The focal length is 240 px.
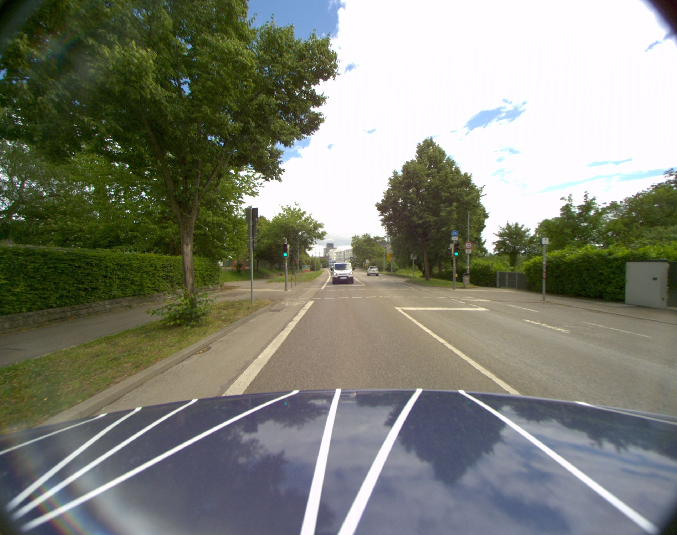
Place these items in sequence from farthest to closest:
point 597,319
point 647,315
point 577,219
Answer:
point 577,219 → point 647,315 → point 597,319

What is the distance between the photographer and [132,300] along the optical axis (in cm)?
874

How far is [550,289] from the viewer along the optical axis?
51.4ft

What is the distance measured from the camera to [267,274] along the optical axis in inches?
1718

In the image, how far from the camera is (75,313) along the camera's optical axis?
6.83m

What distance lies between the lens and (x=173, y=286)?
11027mm

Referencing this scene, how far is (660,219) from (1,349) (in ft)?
204

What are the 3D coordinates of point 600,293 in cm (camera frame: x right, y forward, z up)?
(1206, 1106, -119)

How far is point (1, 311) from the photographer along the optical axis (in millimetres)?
5401

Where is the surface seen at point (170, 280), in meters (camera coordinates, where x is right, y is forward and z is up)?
(-7.59, 10.78, -0.58)

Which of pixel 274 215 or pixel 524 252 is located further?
pixel 524 252

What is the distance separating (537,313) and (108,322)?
14314 mm

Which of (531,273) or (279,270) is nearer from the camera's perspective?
(531,273)

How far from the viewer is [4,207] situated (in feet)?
43.2

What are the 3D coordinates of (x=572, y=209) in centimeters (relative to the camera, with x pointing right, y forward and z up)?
(3168, 3267, 790)

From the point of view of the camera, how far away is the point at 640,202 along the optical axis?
119 feet

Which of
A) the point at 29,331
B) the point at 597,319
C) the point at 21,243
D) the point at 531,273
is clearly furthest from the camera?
the point at 531,273

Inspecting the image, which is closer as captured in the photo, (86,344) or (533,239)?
(86,344)

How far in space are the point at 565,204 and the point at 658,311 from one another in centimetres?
3361

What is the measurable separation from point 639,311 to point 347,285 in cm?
1570

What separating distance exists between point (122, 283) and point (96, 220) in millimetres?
10556

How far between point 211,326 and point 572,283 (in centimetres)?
1760

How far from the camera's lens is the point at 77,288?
23.0 feet
